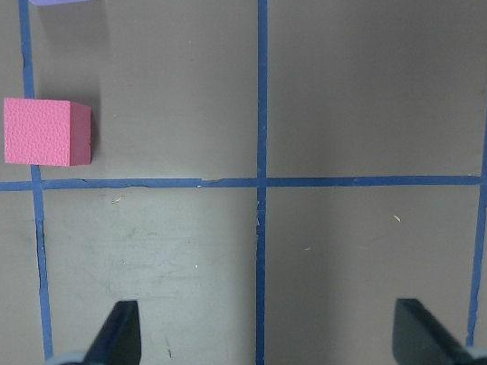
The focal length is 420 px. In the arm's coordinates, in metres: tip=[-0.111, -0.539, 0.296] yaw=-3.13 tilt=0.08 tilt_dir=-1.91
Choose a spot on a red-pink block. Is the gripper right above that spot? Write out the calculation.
Red-pink block: at (48, 132)
Spot straight below the gripper: (245, 206)
Gap right in the image ≈ -0.179 m
Gap up in the image ≈ 0.078 m
Image right, in the arm's axes = (cos(yaw), sin(yaw)) = (cos(-3.13), sin(-3.13)) = (-1.000, -0.012)
Image up, in the arm's axes = (-sin(yaw), cos(yaw)) = (0.012, -1.000)
Move = gap right × image right + gap up × image up = -0.179 × (-1.000, -0.012) + 0.078 × (0.012, -1.000) = (0.180, -0.076) m
New position = tip + move = (-0.111, -0.539) + (0.180, -0.076) = (0.069, -0.615) m
Distance to move = √(0.180² + (-0.076)²) = 0.195 m
Lined up (within 0.02 m)? 0.195 ≥ 0.02, so no
